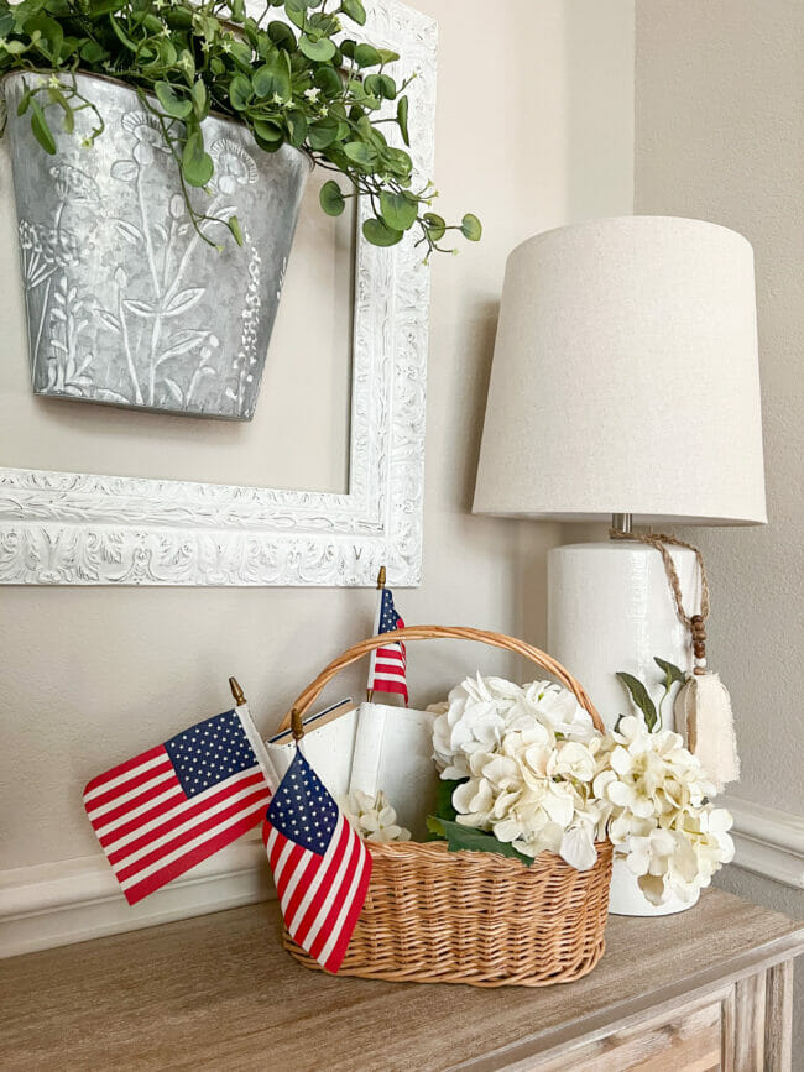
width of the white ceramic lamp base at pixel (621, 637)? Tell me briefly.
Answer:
Maybe 4.7 inches.
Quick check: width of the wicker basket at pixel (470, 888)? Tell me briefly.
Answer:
roughly 10.3 inches
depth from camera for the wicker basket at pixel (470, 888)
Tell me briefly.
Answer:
About 35.8 inches.
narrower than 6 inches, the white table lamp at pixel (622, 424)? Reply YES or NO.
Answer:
NO
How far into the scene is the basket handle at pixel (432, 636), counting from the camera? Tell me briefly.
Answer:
About 38.2 inches from the camera.
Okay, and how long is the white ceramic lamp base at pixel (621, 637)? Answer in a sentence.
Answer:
I'd put the white ceramic lamp base at pixel (621, 637) at 12.4 inches.
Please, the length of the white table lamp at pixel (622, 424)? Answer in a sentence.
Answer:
It's about 22.3 inches long.
